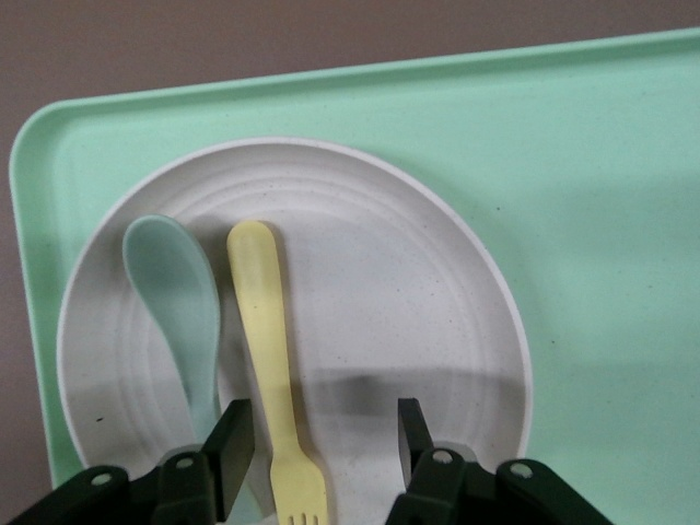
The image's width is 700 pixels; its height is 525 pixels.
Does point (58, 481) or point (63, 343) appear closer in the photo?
point (63, 343)

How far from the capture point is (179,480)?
0.11 metres

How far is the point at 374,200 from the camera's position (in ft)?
0.57

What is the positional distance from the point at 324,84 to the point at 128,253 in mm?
108

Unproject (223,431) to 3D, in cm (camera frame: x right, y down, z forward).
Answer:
(-4.1, 5.3, 13.3)

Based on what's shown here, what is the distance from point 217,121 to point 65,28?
8.9 cm

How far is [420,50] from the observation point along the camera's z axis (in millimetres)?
173

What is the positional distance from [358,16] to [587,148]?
0.353ft

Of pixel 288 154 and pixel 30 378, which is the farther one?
pixel 30 378

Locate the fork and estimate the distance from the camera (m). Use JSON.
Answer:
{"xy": [271, 351], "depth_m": 0.181}

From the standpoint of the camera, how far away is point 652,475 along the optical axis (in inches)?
6.82

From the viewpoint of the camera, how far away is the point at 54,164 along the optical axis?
0.666 feet

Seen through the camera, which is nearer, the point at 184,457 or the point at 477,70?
the point at 184,457

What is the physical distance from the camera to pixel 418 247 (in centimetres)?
17.5

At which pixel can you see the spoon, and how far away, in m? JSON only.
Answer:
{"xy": [175, 291], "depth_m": 0.181}

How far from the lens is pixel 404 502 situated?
89 millimetres

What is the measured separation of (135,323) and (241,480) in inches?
3.80

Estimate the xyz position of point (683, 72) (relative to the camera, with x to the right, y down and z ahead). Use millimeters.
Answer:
(123, -71, 157)

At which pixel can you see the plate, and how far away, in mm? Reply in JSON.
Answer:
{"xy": [404, 317], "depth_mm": 181}

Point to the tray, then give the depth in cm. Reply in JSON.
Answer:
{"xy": [602, 198], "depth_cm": 16.6}

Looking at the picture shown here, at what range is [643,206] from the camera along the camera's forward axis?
0.537 feet
